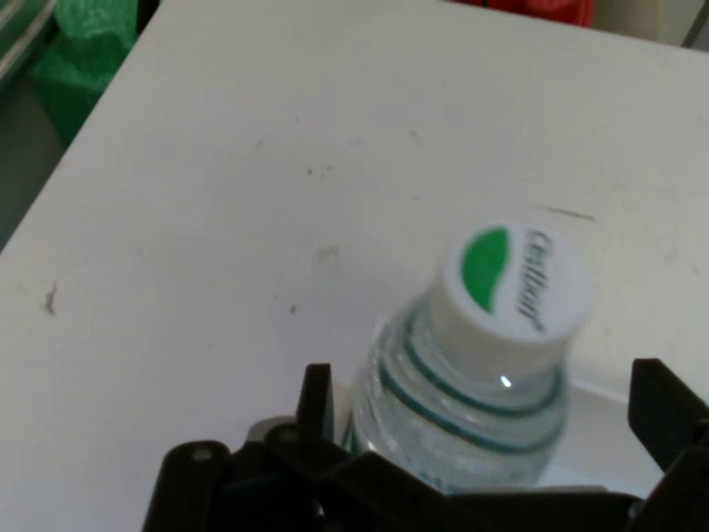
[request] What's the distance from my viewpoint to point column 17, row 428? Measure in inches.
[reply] 12.1 inches
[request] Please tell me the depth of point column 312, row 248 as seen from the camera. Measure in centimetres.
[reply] 37.3 centimetres
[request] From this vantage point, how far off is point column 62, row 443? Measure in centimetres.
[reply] 30.5 centimetres
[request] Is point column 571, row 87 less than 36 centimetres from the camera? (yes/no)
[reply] no
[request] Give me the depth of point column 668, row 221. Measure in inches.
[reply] 15.3 inches
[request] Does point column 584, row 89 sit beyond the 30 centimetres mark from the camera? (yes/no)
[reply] yes
